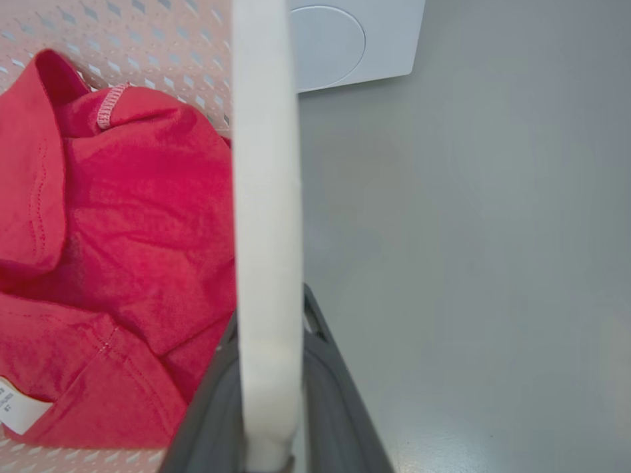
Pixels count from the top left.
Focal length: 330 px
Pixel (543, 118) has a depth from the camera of 0.239 m.
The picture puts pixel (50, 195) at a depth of 0.140 m.
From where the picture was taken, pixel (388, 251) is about 0.231 m away.
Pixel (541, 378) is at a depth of 0.207 m.
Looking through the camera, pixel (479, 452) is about 0.202 m away.
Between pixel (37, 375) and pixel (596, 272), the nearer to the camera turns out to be pixel (37, 375).
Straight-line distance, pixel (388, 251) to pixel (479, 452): 0.136 m.
